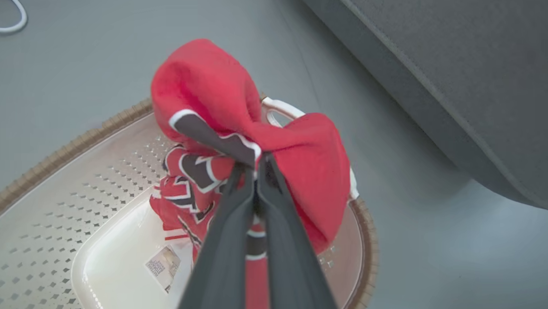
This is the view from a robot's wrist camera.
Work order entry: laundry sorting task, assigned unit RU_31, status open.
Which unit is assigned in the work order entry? RU_31
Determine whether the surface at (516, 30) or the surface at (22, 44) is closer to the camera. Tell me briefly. Pretty sure it's the surface at (516, 30).
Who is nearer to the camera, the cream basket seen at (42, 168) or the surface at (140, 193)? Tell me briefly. Looks like the cream basket seen at (42, 168).
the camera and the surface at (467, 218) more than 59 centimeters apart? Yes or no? no
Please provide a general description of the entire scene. A dark gripper holds a bunched piece of red fabric with grey and white markings above a pale, perforated basket. The basket stands on a smooth grey surface, and a large dark grey object with a rounded corner occupies the upper right.
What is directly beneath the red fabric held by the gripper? A pale, perforated basket
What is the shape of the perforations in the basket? The perforations are small and rounded.
